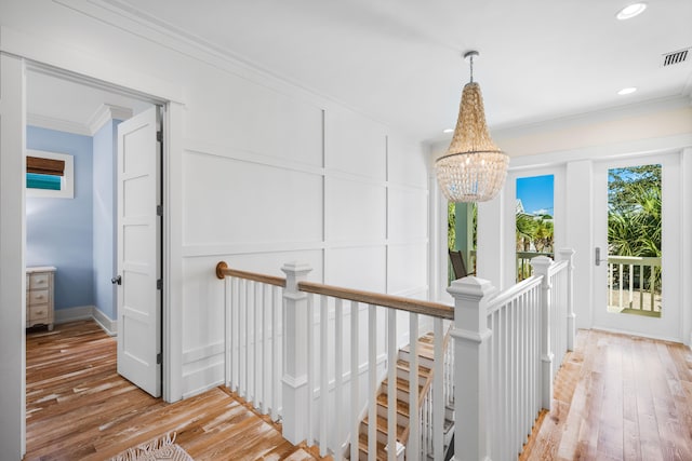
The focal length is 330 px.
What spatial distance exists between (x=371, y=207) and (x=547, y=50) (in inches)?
85.7

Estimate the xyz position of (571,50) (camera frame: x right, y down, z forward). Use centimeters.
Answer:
(169, -135, 248)

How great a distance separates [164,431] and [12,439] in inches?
26.5

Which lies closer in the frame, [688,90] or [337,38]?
[337,38]

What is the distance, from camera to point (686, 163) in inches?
131

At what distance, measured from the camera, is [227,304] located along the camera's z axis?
8.16ft

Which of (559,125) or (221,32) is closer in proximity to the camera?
(221,32)

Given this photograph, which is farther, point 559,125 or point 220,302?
point 559,125

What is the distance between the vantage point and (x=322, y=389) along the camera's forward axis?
5.84ft

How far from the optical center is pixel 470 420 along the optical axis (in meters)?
1.23

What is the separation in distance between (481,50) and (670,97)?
96.1 inches

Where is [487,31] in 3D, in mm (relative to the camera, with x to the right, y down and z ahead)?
(960, -1354, 2254)

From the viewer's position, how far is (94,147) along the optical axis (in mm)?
4273

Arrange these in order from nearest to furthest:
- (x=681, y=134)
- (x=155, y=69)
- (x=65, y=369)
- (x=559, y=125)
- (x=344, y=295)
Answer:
(x=344, y=295)
(x=155, y=69)
(x=65, y=369)
(x=681, y=134)
(x=559, y=125)

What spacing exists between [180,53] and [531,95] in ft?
10.4

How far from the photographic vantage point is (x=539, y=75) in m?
2.88

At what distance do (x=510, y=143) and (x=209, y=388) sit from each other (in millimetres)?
4343

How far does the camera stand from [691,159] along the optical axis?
3.29m

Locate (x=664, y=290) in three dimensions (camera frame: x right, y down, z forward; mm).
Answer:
(3397, 646, 3533)

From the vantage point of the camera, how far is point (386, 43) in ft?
7.86

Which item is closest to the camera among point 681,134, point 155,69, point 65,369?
point 155,69

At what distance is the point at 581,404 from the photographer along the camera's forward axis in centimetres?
224

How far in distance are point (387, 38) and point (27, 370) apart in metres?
3.84
